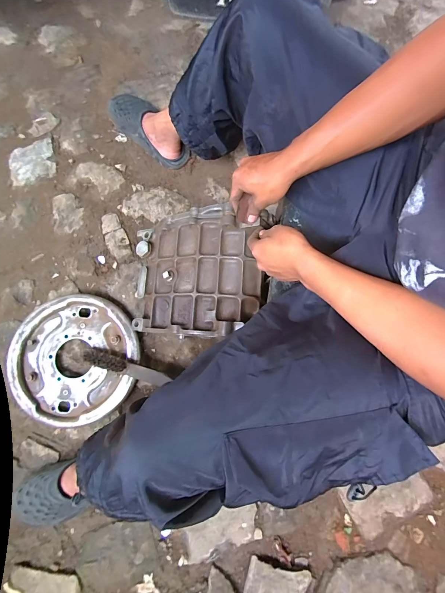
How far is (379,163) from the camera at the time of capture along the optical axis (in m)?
0.39

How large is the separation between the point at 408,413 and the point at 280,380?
0.464 feet

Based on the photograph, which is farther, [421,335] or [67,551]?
[67,551]

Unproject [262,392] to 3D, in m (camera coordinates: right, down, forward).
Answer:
(0.039, 0.094, 0.287)

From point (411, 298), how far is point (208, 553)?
658 millimetres

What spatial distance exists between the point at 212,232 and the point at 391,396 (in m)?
0.39

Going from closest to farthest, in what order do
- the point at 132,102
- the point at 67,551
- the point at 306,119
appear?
1. the point at 306,119
2. the point at 67,551
3. the point at 132,102

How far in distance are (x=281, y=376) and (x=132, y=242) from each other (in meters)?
0.61

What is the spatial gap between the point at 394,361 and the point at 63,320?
0.69 m

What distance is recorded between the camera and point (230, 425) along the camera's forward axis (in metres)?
0.27

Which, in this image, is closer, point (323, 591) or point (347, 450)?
point (347, 450)

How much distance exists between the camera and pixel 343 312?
35.7cm

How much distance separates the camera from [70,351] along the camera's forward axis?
0.71 m

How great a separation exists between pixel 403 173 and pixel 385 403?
0.29m

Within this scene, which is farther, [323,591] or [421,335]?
[323,591]

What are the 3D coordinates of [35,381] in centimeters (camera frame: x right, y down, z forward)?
(-43.1, 19.6, 66.9)

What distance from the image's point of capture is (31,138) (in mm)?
846

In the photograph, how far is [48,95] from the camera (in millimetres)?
872

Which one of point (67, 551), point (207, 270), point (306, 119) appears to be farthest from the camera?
point (67, 551)

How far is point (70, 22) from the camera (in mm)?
927

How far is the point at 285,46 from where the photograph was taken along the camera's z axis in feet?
1.28

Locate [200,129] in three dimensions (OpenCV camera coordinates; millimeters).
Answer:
(-49, -364, 629)

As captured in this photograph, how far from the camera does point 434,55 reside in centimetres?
29.3
